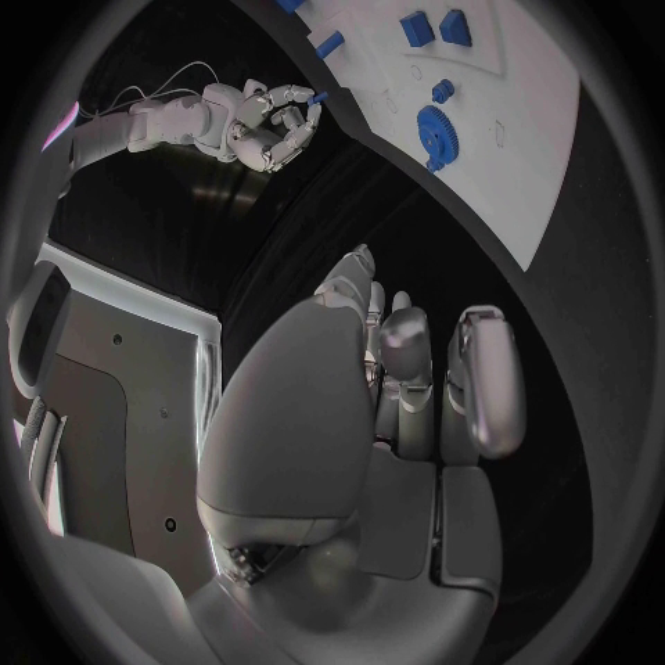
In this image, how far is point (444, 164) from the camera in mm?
176

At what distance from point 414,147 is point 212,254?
50.49 inches

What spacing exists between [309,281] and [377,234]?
33.5 cm

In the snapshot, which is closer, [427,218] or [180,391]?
[427,218]

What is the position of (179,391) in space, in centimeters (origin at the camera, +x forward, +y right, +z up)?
(106.3, -109.0, -31.4)

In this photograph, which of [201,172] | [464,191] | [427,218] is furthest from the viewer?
[201,172]

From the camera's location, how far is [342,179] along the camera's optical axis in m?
0.76

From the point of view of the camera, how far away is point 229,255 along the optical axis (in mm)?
1131

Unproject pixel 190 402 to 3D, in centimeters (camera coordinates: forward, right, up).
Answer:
(110.6, -102.6, -38.2)

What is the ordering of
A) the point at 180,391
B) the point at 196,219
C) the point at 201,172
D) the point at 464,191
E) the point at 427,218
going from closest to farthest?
the point at 464,191
the point at 427,218
the point at 201,172
the point at 196,219
the point at 180,391

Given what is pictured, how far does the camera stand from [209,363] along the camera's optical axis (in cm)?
128.0

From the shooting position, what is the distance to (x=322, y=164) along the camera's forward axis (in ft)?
2.83

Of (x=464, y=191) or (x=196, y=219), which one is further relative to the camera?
(x=196, y=219)

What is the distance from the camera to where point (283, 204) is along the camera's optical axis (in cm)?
101.1

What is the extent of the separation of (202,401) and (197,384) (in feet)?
0.35

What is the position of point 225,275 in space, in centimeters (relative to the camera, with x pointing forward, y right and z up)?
(122.9, -79.0, 36.0)

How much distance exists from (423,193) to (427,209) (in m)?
0.06

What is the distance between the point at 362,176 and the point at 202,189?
0.85 m

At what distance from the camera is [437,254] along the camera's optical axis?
17.69 inches

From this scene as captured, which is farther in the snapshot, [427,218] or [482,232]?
[427,218]

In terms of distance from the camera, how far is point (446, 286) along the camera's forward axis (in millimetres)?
428

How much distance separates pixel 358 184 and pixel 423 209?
0.34m

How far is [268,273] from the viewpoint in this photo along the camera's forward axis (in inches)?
40.67
